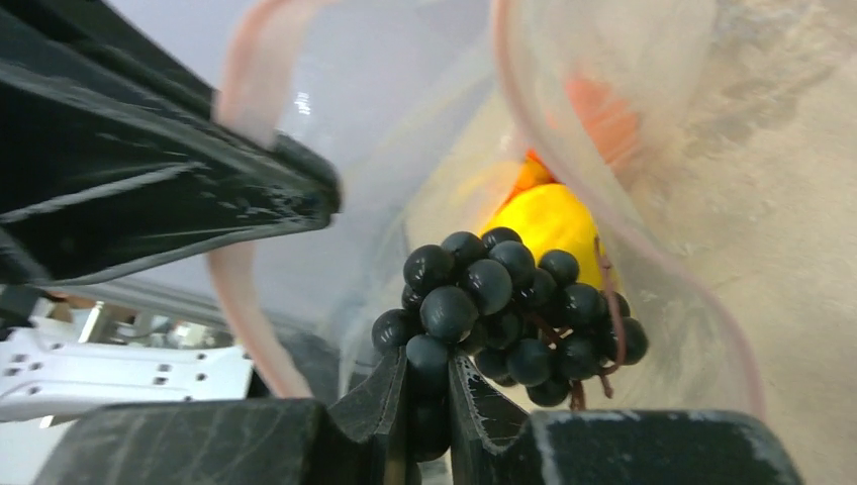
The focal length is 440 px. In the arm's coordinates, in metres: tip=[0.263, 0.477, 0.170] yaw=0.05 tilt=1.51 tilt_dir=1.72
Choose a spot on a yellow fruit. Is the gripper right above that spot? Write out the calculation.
Yellow fruit: pixel (551, 222)
Where the gripper would land: (429, 356)
Offset right in the picture: about 0.002 m
Offset up in the picture: about 0.105 m
Picture right, in the arm's axes = (cos(yaw), sin(yaw)) = (cos(0.05), sin(0.05)) = (0.999, 0.050)
Picture up, in the arm's axes = (-sin(yaw), cos(yaw)) = (-0.050, 0.999)
Move = offset right * picture right + offset up * picture up = 0.002 * (0.999, 0.050) + 0.105 * (-0.050, 0.999) = (-0.003, 0.105) m
Goal = tip + move = (0.263, 0.477) + (-0.003, 0.105) = (0.260, 0.582) m
Distance to move = sqrt((-0.003)^2 + 0.105^2) = 0.105 m
Lined up (within 0.02 m)? 0.105 >= 0.02, so no
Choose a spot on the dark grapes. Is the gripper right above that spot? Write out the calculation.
Dark grapes: pixel (505, 313)
Where the gripper would land: (429, 356)
Offset right in the picture: about 0.020 m
Offset up in the picture: about 0.013 m
Picture right, in the arm's axes = (cos(yaw), sin(yaw)) = (cos(0.05), sin(0.05)) = (0.999, 0.050)
Picture up, in the arm's axes = (-sin(yaw), cos(yaw)) = (-0.050, 0.999)
Move = offset right * picture right + offset up * picture up = 0.020 * (0.999, 0.050) + 0.013 * (-0.050, 0.999) = (0.019, 0.014) m
Goal = tip + move = (0.263, 0.477) + (0.019, 0.014) = (0.282, 0.491) m
Distance to move = sqrt(0.019^2 + 0.014^2) = 0.024 m
Lined up (within 0.02 m)? 0.024 >= 0.02, so no
